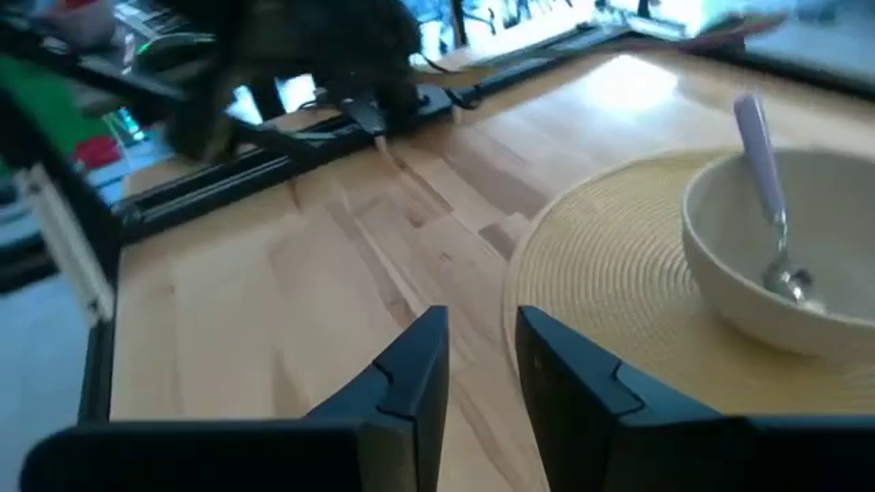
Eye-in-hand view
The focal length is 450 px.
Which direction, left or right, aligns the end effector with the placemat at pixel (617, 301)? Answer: To reach the placemat at pixel (617, 301), the hand has to go right.
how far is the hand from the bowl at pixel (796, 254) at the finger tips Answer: The gap from the gripper tips to the bowl at pixel (796, 254) is around 11.6 in.
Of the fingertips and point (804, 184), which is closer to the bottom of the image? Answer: The fingertips are nearer the bottom of the image than point (804, 184).
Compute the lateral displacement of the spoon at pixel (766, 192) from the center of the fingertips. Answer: Measured sideways from the fingers, the position of the spoon at pixel (766, 192) is 7.8 in right.
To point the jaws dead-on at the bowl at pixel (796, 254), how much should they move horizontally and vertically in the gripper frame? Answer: To center the bowl at pixel (796, 254) on the tool axis, the gripper moves 8.9 in right and 2.2 in down.
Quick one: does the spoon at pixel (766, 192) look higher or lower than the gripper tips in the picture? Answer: In the picture, the spoon at pixel (766, 192) appears higher than the gripper tips.
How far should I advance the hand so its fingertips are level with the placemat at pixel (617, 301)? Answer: Moving straight along its axis, the tool tip reaches the level of the placemat at pixel (617, 301) after 7.5 in.
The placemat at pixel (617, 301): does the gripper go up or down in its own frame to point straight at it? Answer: For pointing at the placemat at pixel (617, 301), the required vertical shift in the end effector's frame is down.
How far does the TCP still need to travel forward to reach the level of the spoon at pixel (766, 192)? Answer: Counting only the direction the gripper points, the spoon at pixel (766, 192) is ahead of the jaw tips by 7.4 in.
